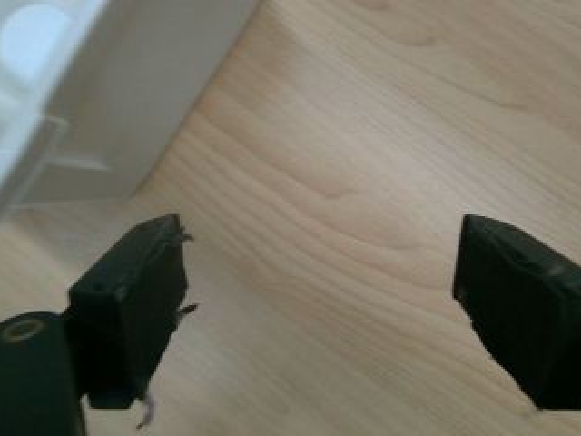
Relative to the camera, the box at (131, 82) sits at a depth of 5.9 in.
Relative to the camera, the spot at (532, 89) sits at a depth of 8.8 in.
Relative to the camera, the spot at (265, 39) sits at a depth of 8.9 in.
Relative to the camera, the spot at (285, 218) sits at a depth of 9.1 in.
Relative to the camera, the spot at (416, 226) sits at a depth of 9.0 in.
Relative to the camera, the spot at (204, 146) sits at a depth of 9.1 in.
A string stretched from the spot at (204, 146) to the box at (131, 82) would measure 3.2 in.
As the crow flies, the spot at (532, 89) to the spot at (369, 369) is 7.4 in.
